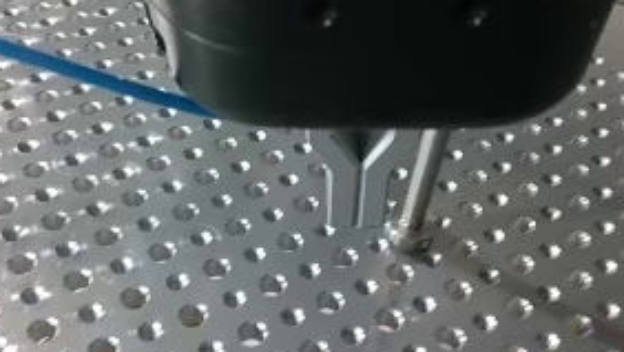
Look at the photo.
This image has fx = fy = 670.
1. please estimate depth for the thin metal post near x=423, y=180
0.224 m
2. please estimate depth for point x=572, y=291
0.235 m
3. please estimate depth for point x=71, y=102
0.281 m
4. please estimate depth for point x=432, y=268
0.236 m
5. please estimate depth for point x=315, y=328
0.214 m
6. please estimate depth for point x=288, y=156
0.271 m
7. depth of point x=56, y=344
0.201 m
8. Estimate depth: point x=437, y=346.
0.213 m
